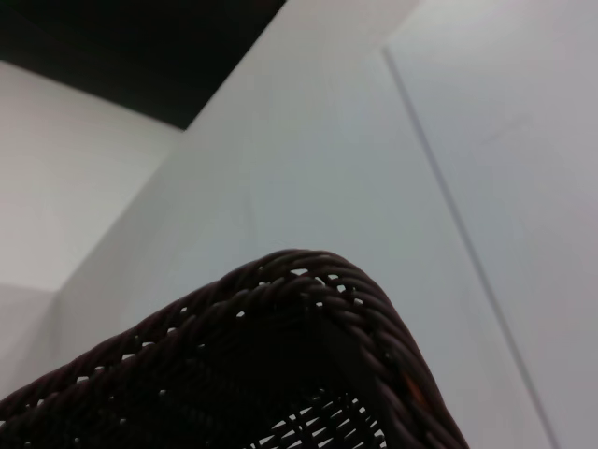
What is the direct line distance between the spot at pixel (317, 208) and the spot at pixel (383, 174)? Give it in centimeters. 11.7 centimeters
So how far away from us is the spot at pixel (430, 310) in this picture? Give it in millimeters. 635 millimeters
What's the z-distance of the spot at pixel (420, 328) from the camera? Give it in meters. 0.637 meters
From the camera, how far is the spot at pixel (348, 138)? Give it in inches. 31.7 inches
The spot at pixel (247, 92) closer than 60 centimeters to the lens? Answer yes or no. no
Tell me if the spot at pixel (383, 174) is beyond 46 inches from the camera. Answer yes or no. no
